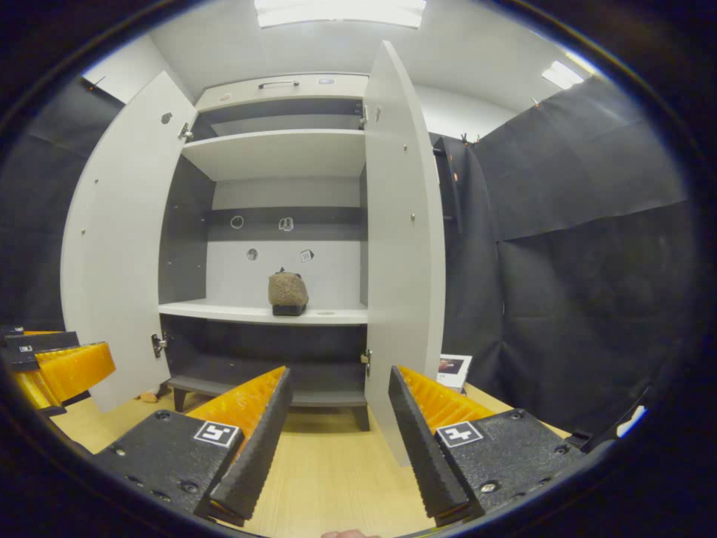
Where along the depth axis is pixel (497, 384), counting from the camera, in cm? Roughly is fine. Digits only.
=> 93
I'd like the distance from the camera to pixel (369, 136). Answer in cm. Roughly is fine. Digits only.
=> 42
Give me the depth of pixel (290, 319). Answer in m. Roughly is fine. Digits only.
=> 0.40
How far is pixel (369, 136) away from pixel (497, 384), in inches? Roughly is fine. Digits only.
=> 50
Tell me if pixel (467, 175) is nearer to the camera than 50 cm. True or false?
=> false
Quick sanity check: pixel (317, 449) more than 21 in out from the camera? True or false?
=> false
